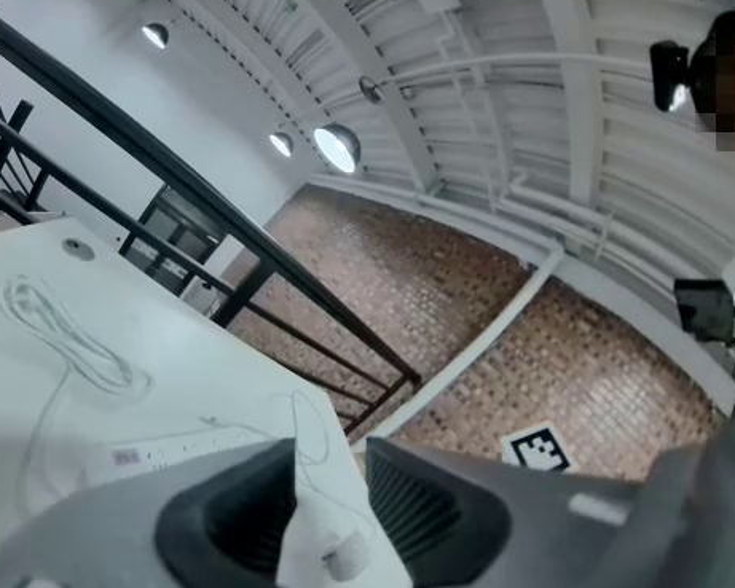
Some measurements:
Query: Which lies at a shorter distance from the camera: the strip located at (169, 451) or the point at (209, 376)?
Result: Between the strip located at (169, 451) and the point at (209, 376), the lens is nearest to the strip located at (169, 451).
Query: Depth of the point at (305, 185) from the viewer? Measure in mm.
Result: Relative to the camera, the point at (305, 185) sits at a depth of 5519 mm.
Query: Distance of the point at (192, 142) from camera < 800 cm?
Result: Yes.
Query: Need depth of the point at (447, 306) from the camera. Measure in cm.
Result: The camera is separated from the point at (447, 306) by 219.3 cm.
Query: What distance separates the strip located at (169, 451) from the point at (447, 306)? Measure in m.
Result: The vector from the strip located at (169, 451) to the point at (447, 306) has a length of 2.231 m.
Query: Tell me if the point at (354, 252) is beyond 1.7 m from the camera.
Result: Yes.
